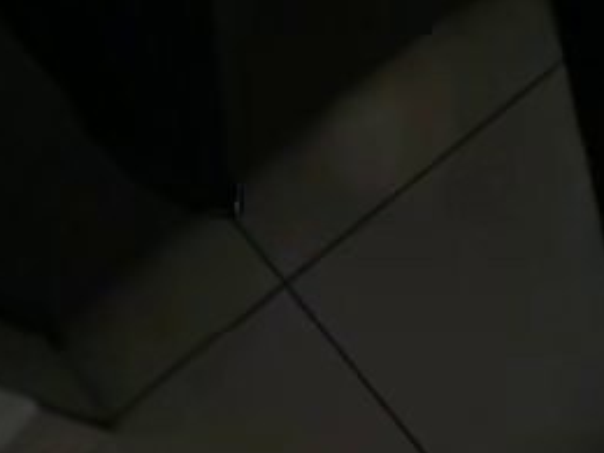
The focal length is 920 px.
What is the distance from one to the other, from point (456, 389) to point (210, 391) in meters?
0.190

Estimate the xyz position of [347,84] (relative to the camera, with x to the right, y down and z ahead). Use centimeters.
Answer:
(3.9, -11.4, 75.4)

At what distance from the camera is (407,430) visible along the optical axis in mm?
675

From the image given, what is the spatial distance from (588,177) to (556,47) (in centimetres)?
12.0

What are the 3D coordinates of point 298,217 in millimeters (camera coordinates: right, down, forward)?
(-1, -7, 750)

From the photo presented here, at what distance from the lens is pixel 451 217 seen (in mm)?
724

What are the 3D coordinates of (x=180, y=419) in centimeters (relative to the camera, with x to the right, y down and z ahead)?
(-9.2, 14.9, 71.4)

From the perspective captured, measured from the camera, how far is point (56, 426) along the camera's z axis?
2.169 feet

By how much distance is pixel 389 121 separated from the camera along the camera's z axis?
763 mm

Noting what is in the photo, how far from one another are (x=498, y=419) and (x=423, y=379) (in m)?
0.064

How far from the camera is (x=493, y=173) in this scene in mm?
730

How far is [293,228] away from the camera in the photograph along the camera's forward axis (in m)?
0.747

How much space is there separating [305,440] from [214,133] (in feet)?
1.990

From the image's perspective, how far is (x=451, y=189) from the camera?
2.403 feet

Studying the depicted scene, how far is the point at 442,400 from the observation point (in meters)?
0.678

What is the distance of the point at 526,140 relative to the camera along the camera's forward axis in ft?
2.406

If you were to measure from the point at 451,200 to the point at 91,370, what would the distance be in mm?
314
